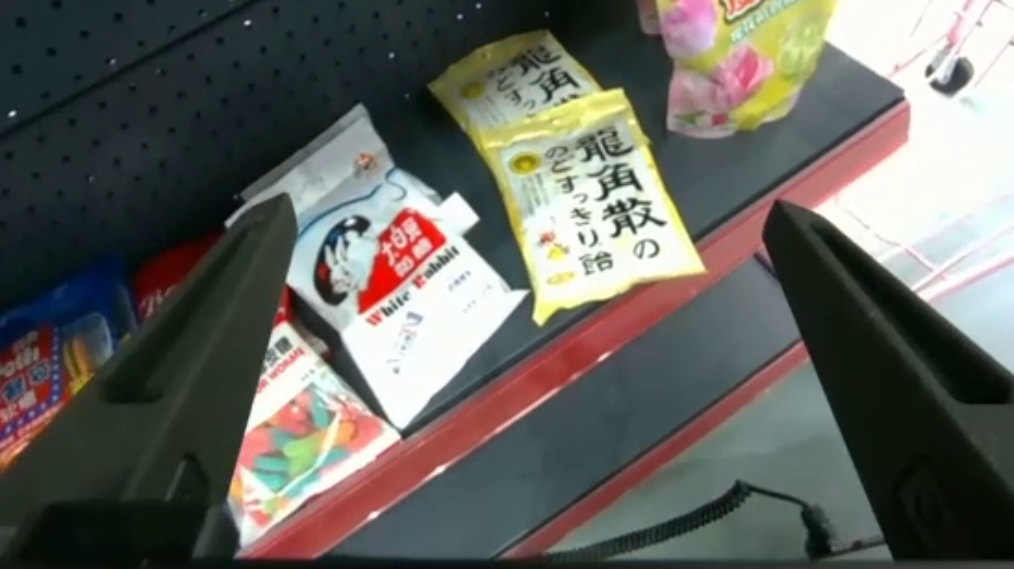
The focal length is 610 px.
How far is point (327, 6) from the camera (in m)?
0.497
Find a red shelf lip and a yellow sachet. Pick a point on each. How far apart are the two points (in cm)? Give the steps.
Red shelf lip: pixel (351, 505), depth ~ 44.4 cm
Yellow sachet: pixel (603, 238), depth ~ 47.1 cm
Difference in the image plane ~ 27.0 cm
Depth difference = 47.1 - 44.4 = 2.7 cm
Straight-line distance = sqrt(difference in the image plane**2 + depth difference**2) = sqrt(27.0**2 + 2.7**2) = 27.1 cm
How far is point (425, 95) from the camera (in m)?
0.605
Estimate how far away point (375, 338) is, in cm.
45.2
